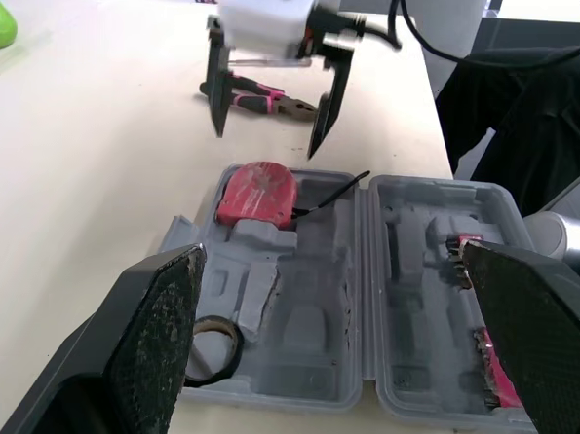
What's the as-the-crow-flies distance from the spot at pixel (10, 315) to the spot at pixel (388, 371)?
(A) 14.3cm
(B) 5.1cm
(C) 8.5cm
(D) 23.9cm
(D) 23.9cm
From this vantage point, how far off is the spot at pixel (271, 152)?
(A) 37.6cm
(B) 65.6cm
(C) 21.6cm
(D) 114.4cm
(A) 37.6cm
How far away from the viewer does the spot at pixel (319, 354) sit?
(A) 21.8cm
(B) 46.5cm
(A) 21.8cm
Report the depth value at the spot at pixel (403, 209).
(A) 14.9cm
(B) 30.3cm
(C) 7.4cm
(B) 30.3cm
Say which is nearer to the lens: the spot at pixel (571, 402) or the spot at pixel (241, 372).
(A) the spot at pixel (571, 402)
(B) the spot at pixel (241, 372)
(A) the spot at pixel (571, 402)
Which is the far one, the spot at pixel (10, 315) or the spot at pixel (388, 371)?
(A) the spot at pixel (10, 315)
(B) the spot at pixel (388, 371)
(A) the spot at pixel (10, 315)
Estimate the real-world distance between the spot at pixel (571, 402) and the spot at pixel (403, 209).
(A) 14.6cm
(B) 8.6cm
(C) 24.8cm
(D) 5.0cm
(C) 24.8cm
